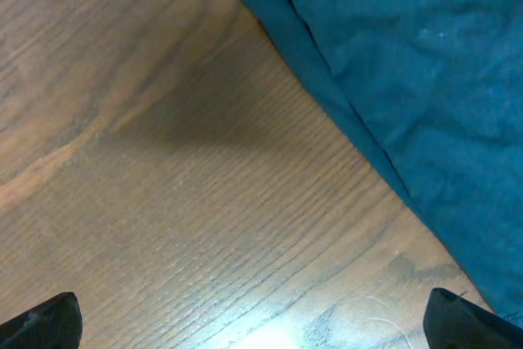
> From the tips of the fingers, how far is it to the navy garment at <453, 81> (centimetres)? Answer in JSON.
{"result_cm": 21.9}
